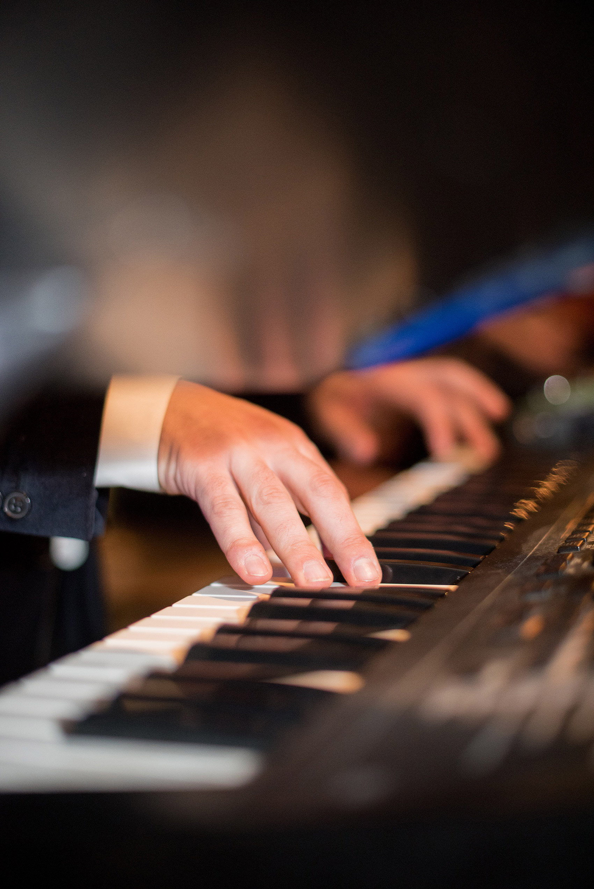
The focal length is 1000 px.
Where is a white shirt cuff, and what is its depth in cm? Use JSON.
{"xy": [132, 431], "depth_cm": 59.7}
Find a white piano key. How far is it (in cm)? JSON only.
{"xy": [66, 688], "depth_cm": 36.4}
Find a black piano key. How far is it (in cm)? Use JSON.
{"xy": [204, 711], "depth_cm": 34.7}
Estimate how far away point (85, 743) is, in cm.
33.3
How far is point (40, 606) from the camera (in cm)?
85.0
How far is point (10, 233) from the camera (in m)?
0.564
